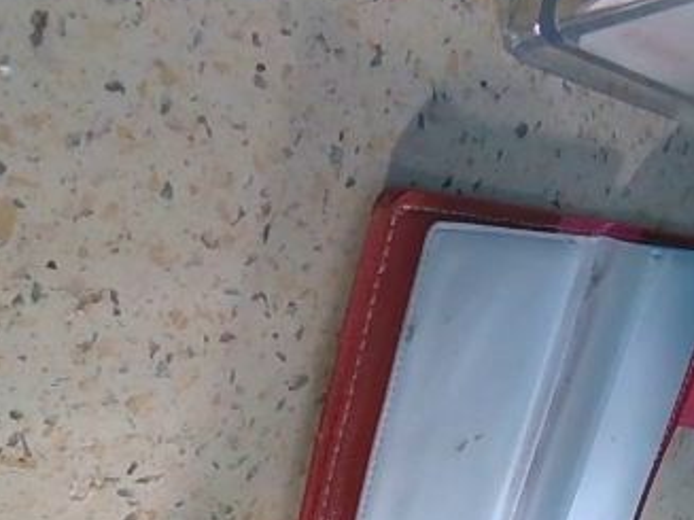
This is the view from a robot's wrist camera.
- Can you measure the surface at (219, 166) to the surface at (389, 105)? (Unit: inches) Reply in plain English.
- Going straight from the surface at (219, 166) to the surface at (389, 105) covers 1.4 inches.
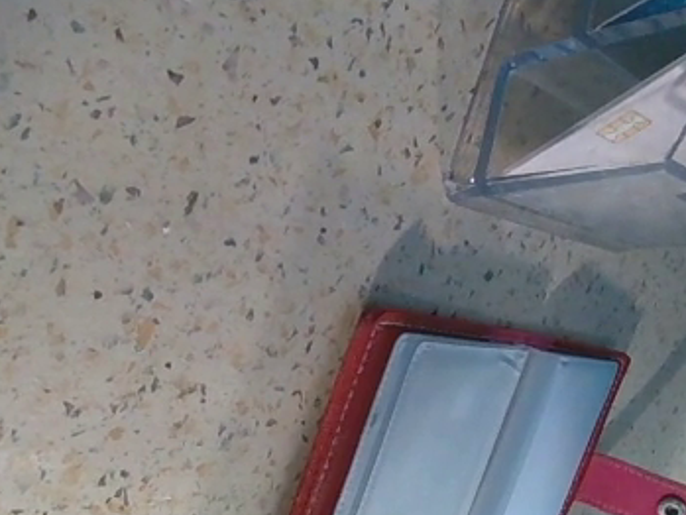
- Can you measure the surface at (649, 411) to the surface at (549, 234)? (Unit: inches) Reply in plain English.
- Going straight from the surface at (649, 411) to the surface at (549, 234) covers 6.1 inches.
